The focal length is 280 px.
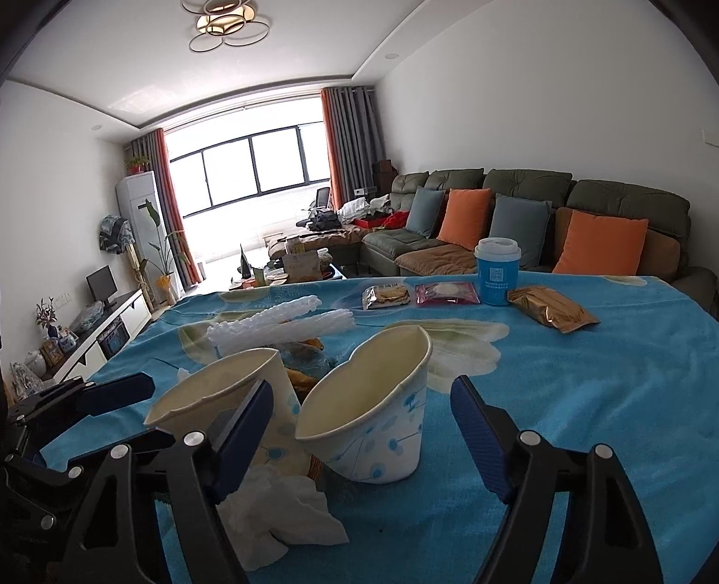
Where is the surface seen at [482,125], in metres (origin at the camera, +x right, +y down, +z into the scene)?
(0.926, -1.285, 1.749)

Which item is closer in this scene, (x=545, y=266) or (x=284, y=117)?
(x=545, y=266)

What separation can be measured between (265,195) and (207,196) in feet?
3.076

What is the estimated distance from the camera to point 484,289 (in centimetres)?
31.6

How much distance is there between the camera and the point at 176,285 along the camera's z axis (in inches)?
116.17

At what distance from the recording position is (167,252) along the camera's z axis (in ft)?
9.375

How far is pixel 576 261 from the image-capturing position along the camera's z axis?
91.6 cm

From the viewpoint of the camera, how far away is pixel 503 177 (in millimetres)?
1513

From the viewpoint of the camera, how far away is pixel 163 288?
2.711 m

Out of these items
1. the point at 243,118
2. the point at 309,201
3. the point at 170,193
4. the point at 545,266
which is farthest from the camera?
the point at 309,201

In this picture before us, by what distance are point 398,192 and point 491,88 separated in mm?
1485

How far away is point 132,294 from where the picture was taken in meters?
2.179

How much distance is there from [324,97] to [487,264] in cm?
377.9

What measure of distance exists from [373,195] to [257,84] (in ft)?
6.773

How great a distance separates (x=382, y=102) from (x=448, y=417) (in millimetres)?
3926

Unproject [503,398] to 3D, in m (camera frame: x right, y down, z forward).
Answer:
(0.107, 0.077, 0.180)

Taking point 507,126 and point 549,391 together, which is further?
point 507,126

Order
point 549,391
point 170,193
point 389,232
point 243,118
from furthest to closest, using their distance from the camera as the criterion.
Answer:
point 243,118 → point 170,193 → point 389,232 → point 549,391

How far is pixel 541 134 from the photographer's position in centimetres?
127.3

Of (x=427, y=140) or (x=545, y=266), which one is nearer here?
(x=545, y=266)

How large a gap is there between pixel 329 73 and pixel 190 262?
9.785 feet

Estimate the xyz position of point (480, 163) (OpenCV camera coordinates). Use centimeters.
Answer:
(93.7, -102.4, 192.0)

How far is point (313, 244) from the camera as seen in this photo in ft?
7.675
